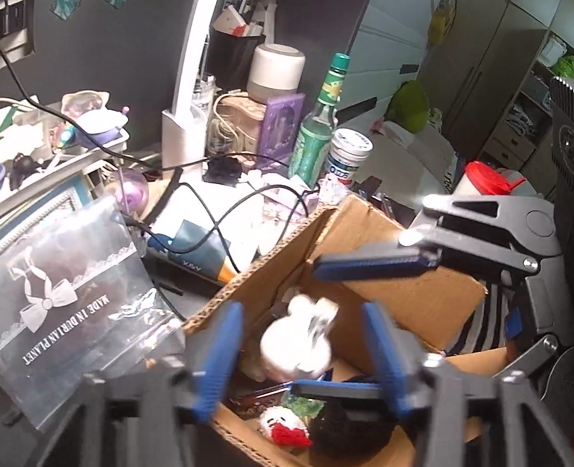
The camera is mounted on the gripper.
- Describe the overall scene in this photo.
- A cluttered tabletop is seen from above, with a cardboard container holding several small items in the middle. Black robotic parts with blue fingers reach in around it. Cables, a clear printed bag and assorted household objects lie nearby, with cabinets in the background.
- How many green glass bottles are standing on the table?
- There is one green glass bottle.
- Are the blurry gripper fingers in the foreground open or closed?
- They are open.
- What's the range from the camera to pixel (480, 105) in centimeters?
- ~191.5 cm
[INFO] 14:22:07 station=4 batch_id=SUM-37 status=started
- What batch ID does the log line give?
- The batch ID is SUM-37.
